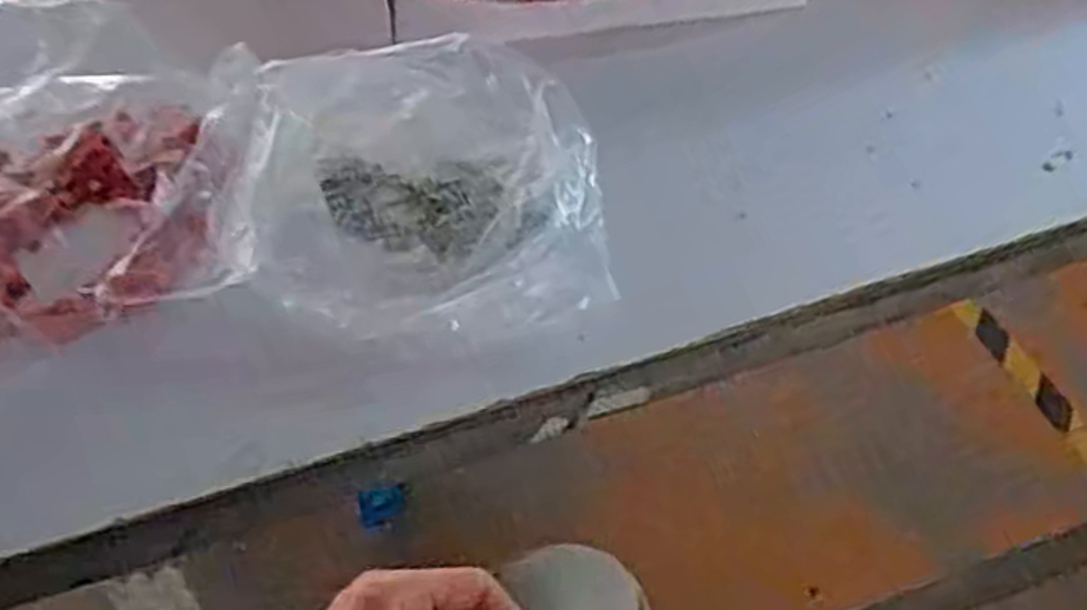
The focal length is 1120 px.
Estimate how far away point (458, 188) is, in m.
0.699
